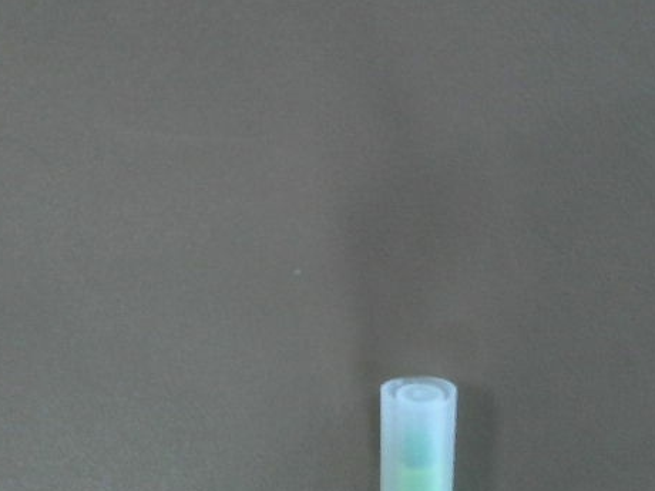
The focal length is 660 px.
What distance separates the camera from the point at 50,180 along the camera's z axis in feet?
0.450

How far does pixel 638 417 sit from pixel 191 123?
113 mm

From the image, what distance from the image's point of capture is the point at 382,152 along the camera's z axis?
0.132 m

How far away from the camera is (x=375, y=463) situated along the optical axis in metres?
0.145

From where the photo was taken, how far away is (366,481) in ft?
0.481

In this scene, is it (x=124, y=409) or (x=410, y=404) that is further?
(x=124, y=409)

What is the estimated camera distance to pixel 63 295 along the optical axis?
0.142 meters

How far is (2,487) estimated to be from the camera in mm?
152

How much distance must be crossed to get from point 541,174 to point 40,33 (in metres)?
0.101

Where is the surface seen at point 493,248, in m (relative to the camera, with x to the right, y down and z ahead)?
(0.034, 0.001, 0.135)

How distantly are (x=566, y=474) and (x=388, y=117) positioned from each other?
3.47 inches

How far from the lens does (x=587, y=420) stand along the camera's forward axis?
141mm

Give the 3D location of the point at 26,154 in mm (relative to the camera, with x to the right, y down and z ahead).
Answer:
(-60, -18, 136)

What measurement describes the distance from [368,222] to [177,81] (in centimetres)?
4.6

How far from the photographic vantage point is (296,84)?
13.1cm

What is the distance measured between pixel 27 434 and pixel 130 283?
4.3cm

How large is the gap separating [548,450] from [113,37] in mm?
124

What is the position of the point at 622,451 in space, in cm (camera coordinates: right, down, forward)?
(6.6, 4.6, 14.2)

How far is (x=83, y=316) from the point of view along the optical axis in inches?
5.61
